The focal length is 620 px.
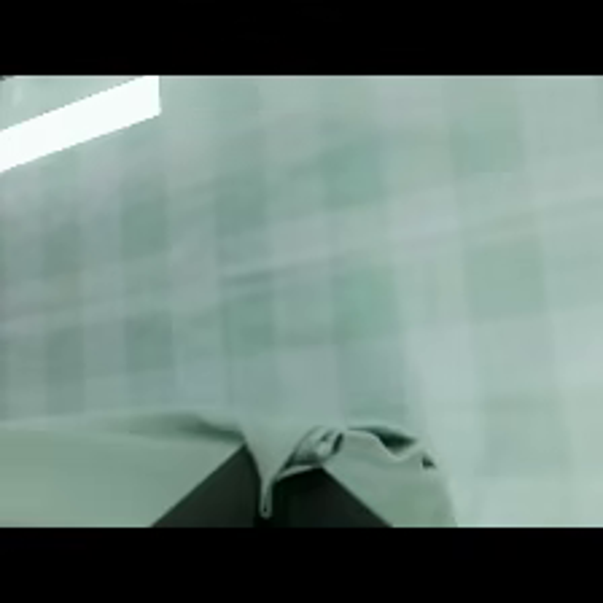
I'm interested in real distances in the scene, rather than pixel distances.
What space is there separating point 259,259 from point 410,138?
0.393 feet

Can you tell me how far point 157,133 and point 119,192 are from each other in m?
0.05

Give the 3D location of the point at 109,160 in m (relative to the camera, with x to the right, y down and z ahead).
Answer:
(-0.117, -0.135, 0.475)

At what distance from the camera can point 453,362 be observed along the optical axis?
13.66 inches

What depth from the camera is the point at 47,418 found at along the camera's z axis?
0.48 meters

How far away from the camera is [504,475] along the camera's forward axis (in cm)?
32.8

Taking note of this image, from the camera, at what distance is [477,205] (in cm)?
35.0

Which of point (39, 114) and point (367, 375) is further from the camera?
point (39, 114)

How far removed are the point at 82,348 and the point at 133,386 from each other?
0.06 m

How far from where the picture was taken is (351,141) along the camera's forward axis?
1.275 feet

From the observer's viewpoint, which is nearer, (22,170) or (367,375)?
(367,375)

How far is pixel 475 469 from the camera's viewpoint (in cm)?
33.5

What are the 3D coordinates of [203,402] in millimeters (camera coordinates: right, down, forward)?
(-40, 46, 417)

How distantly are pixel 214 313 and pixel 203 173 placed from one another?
101 millimetres

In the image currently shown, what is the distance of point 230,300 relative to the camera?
0.42 metres

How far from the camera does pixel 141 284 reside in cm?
45.1

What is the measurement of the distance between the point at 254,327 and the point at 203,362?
0.04 meters

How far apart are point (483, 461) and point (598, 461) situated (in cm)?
5.5

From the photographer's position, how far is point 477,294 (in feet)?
1.13

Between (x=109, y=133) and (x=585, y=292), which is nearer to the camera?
(x=585, y=292)

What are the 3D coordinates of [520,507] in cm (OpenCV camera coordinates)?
(13.5, 9.0, 32.2)
